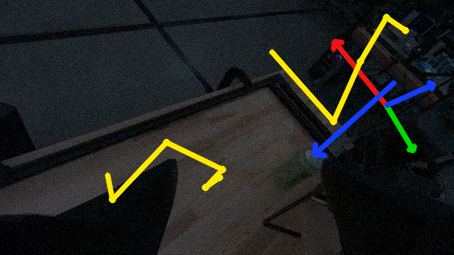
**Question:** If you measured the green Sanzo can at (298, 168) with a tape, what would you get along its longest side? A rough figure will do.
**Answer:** about 5 in

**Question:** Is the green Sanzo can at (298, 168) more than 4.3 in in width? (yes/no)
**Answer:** no

